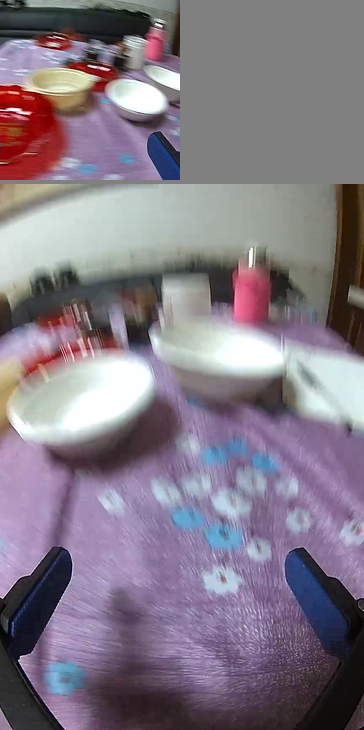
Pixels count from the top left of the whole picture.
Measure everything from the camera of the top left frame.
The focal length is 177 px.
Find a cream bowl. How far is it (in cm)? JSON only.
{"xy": [60, 86], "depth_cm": 44.3}
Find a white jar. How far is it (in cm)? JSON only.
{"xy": [134, 56], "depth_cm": 58.7}
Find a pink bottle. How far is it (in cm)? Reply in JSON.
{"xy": [155, 44], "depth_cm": 68.6}
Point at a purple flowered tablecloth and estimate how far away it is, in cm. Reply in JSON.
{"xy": [91, 175], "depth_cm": 23.2}
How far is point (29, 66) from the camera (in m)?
0.559
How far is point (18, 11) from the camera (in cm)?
155.0
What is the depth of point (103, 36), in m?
1.614
